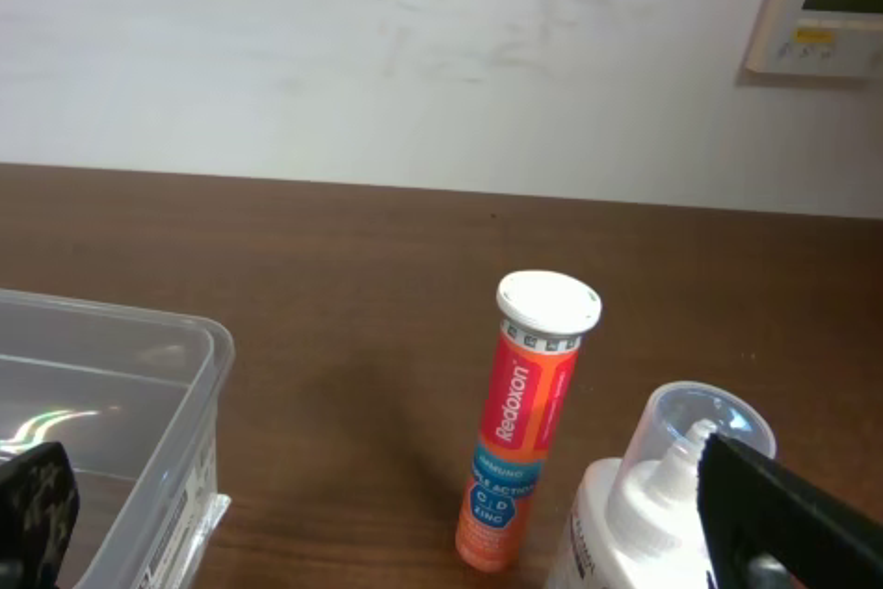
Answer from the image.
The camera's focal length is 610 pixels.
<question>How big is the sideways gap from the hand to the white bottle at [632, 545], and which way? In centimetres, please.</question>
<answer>Roughly 7.4 cm to the right for the white bottle at [632, 545].</answer>
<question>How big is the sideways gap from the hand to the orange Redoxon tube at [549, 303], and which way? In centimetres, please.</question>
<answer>Roughly 6.0 cm to the right for the orange Redoxon tube at [549, 303].</answer>
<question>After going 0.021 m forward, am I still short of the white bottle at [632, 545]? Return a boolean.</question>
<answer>true</answer>
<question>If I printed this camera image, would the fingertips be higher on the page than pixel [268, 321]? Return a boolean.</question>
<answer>False.</answer>
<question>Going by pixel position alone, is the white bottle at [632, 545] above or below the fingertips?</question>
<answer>The white bottle at [632, 545] appears below the fingertips in the photo.</answer>
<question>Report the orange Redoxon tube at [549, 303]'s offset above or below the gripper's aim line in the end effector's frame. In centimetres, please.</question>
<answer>The up/down offset of the orange Redoxon tube at [549, 303] from the tool axis, in the end effector's frame, is 2.5 cm down.</answer>
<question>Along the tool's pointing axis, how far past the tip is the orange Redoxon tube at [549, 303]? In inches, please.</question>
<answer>4.0 in forward.</answer>
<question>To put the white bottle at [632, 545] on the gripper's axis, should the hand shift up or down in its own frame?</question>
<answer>In the gripper's own frame, pointing straight at the white bottle at [632, 545] requires the gripper to move down.</answer>
